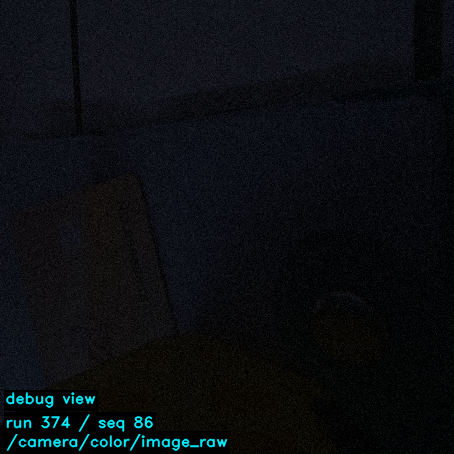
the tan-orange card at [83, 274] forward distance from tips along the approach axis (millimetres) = 23
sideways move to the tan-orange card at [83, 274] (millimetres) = left by 26
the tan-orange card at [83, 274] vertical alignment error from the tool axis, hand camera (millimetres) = up by 6
